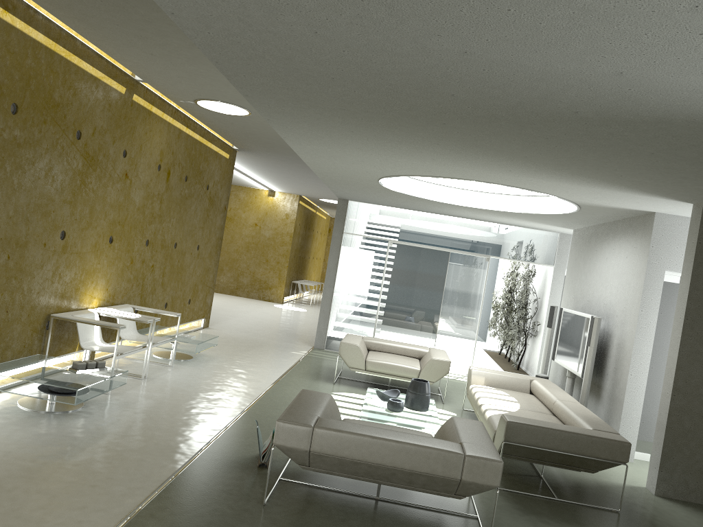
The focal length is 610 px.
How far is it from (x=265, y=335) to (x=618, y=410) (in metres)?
6.50

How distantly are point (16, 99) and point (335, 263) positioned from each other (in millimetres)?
6476

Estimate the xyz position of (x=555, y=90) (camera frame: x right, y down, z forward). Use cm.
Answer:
(104, -89, 312)

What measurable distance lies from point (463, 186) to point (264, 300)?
10530mm

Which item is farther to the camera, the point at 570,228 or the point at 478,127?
the point at 570,228

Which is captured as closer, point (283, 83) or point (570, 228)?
point (283, 83)

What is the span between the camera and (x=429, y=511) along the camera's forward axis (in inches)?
170

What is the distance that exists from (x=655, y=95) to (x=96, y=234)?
18.6 ft

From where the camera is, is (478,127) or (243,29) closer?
(243,29)

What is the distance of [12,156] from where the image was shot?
5.06 meters

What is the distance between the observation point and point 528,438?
499 centimetres

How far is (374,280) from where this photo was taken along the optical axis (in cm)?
1077

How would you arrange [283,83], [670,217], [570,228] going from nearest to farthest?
[283,83] → [670,217] → [570,228]

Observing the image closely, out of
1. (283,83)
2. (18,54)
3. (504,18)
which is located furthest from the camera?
(18,54)

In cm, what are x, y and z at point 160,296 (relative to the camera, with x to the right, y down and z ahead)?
(-274, 48, 875)

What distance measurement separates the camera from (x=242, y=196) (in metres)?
18.3

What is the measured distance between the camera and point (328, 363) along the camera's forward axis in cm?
954

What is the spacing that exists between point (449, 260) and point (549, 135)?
6638mm

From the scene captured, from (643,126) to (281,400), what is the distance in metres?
4.69

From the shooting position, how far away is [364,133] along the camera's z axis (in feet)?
16.2

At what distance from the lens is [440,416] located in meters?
7.20

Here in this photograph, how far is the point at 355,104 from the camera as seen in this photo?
4059 millimetres

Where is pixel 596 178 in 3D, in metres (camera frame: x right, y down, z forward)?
(2.10, -0.73, 5.22)
